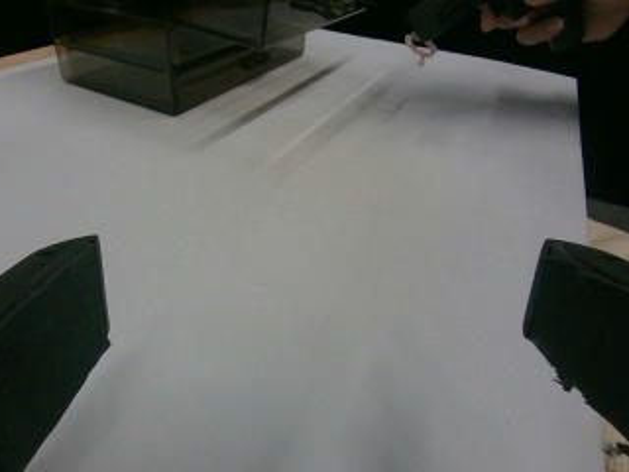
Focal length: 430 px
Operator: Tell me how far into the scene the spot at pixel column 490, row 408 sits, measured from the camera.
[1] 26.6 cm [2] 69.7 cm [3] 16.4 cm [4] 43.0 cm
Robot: [3]
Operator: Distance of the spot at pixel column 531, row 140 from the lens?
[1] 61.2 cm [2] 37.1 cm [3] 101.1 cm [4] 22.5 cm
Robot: [2]
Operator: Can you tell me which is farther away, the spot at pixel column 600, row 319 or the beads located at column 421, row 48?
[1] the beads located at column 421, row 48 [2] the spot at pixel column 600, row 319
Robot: [1]
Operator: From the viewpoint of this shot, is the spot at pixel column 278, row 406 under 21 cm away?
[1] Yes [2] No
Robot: [1]
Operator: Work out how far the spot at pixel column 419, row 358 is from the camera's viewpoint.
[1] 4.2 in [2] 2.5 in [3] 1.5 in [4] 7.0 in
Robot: [4]
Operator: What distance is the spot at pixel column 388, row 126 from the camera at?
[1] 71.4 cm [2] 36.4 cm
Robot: [2]
